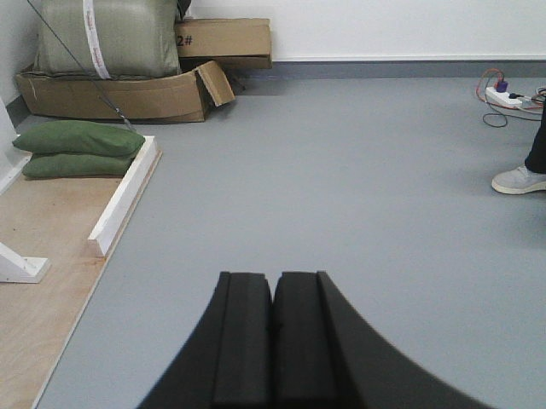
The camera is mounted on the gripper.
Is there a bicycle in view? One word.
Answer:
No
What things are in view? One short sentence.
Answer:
There are cardboard boxes, a large wrapped bundle, green sandbag-like bags, a wooden board with white beams, a white power strip with cables, a person's shoe and a black gripper on a grey floor.
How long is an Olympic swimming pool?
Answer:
50 metres
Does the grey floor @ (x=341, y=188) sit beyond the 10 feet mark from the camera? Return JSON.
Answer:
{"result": false}
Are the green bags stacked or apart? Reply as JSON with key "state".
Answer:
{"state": "stacked"}
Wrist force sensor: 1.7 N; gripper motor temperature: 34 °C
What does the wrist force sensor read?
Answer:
1.7 N
